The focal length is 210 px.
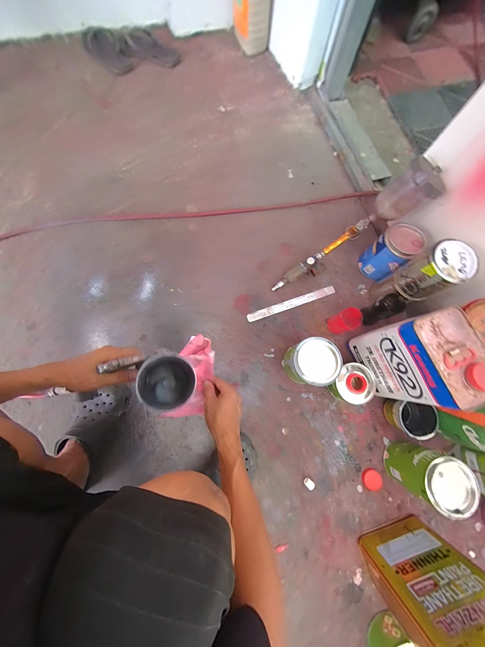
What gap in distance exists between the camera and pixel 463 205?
49.7cm

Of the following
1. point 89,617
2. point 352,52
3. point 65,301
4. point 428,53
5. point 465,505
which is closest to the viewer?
point 89,617

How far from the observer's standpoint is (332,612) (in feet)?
1.584

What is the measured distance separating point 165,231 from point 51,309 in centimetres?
42.9

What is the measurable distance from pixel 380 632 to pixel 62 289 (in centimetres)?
119.0

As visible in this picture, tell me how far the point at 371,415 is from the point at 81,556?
25.50 inches

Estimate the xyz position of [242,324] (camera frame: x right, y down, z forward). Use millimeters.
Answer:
(0, 3, 630)

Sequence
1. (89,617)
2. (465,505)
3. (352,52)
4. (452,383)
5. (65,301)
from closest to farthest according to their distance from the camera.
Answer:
(89,617) → (452,383) → (465,505) → (65,301) → (352,52)

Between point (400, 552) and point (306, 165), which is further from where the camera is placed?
point (306, 165)

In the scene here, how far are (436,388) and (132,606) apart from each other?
489 mm

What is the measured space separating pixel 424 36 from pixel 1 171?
1894 mm

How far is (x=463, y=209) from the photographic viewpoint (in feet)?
1.632

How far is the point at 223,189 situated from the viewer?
2.454 ft

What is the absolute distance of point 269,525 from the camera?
0.514 meters

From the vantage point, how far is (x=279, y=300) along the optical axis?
2.125 ft

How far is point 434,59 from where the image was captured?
1.002m

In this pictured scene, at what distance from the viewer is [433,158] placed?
524 millimetres

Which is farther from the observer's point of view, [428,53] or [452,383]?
[428,53]

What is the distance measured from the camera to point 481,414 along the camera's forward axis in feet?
1.387

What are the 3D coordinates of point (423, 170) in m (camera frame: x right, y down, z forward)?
(0.420, -0.355, 0.488)

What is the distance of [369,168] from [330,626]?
1.272 m

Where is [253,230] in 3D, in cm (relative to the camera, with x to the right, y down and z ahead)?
(3.7, -30.9, 69.8)

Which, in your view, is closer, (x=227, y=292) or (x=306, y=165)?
(x=227, y=292)
